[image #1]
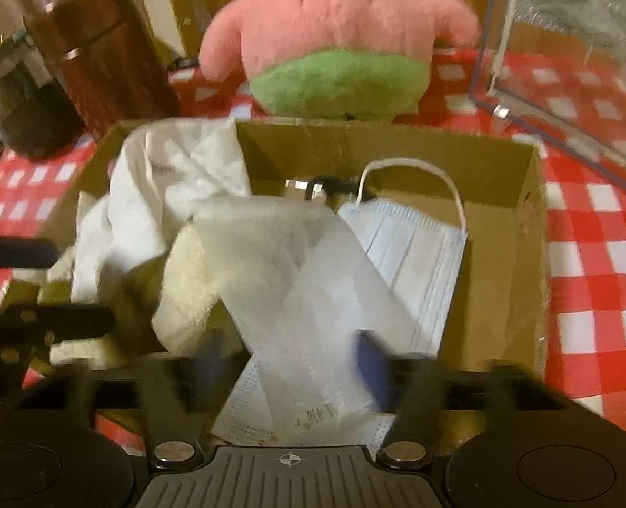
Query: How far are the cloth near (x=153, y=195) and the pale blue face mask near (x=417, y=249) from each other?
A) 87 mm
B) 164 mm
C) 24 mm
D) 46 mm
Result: B)
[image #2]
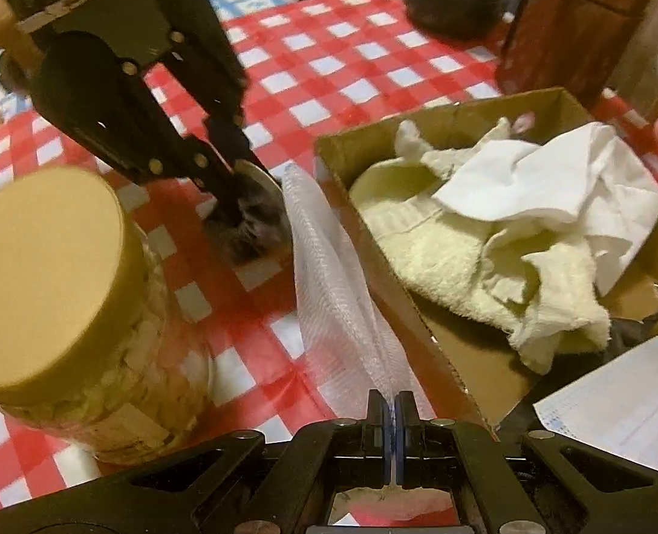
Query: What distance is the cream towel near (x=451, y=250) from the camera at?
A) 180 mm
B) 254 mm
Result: B)
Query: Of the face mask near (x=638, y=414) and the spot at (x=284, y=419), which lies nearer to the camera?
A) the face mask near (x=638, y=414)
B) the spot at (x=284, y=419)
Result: A)
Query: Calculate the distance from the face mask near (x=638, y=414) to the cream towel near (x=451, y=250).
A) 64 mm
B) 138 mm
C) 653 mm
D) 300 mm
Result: B)
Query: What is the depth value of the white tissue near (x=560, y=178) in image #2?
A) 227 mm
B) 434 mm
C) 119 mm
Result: A)
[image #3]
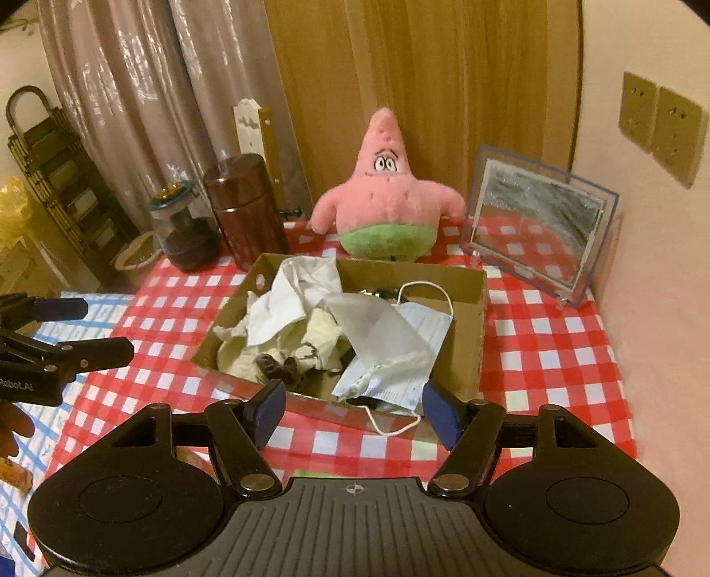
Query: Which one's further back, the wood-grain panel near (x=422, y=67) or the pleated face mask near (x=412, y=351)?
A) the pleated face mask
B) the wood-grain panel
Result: B)
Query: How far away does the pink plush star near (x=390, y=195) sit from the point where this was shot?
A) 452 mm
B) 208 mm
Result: A)
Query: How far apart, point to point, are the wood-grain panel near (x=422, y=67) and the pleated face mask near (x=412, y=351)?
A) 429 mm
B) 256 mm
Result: A)
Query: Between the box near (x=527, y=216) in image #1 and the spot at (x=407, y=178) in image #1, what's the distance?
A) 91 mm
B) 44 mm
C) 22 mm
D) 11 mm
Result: A)
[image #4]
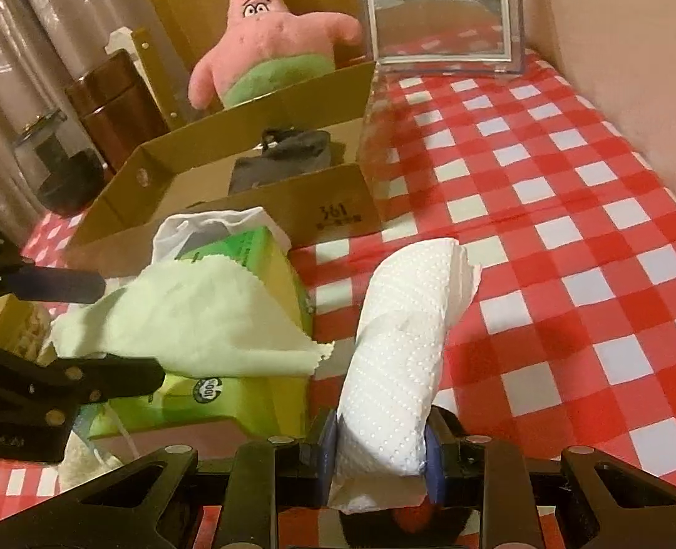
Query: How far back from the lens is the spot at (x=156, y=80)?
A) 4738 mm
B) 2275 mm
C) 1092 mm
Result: C)
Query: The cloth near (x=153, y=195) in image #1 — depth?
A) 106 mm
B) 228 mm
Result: B)
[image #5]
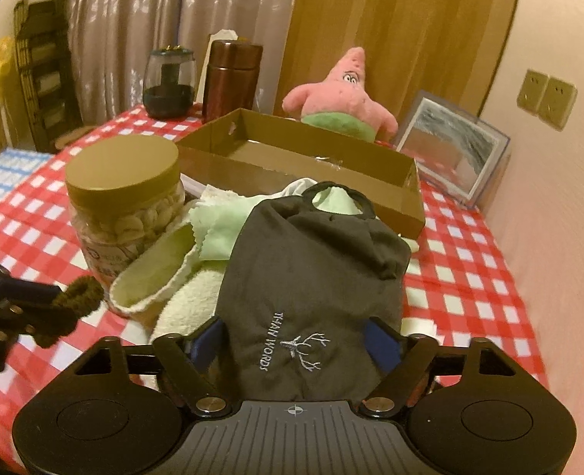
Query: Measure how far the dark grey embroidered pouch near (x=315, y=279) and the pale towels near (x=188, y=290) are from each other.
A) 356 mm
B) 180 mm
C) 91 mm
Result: C)
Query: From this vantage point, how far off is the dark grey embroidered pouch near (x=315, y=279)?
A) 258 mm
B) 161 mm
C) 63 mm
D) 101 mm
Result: B)
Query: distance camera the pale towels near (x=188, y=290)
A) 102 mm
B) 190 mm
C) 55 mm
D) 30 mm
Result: B)
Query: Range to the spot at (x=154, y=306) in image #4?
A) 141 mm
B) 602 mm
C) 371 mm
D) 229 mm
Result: D)
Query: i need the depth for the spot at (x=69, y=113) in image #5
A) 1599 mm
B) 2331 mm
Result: A)
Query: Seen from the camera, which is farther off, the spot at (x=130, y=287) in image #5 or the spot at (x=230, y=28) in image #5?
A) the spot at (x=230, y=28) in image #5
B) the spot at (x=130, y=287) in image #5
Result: A)
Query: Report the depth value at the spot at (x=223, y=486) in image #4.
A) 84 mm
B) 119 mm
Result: A)
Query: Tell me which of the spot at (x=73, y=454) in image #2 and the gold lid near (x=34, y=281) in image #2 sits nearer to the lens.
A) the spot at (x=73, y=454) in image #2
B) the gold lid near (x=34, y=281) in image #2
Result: B)
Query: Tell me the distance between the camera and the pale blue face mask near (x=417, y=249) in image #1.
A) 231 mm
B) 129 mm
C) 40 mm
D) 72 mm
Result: A)
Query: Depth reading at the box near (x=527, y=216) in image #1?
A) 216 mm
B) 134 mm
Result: A)
